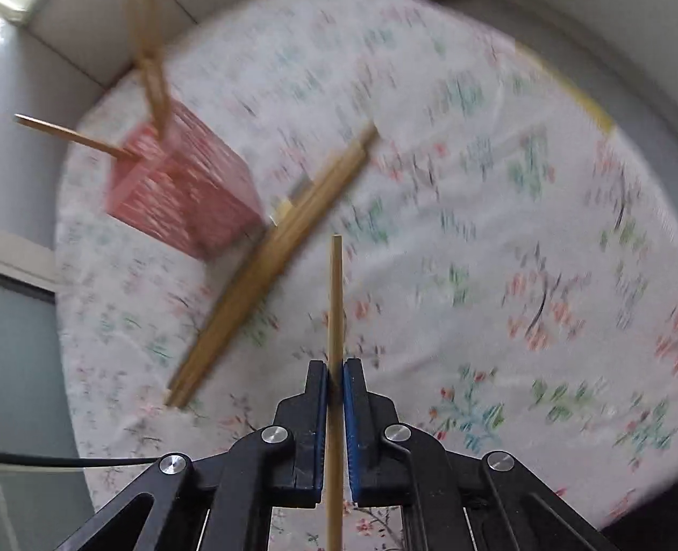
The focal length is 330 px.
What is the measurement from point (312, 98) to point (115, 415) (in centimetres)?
32.4

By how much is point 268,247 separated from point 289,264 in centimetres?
1.9

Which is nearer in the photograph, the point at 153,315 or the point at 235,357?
the point at 235,357

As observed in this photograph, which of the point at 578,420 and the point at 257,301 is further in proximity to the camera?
the point at 257,301

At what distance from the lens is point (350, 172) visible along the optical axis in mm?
204

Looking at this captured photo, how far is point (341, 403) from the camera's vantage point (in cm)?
11.2

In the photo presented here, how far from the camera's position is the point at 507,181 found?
162 millimetres

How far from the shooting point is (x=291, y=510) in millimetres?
149

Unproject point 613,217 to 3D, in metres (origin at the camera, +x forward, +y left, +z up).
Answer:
(0.129, -0.145, 0.032)

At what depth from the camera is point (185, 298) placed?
0.231m

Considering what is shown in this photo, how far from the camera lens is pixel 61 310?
1.077 feet

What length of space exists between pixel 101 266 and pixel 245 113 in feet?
0.761

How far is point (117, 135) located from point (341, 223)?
18.22 inches

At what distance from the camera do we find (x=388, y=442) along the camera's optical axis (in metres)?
0.074

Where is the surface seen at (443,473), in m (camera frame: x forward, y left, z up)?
(0.062, -0.023, -0.044)

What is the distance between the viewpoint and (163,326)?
23.2cm

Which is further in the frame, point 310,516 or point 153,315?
point 153,315
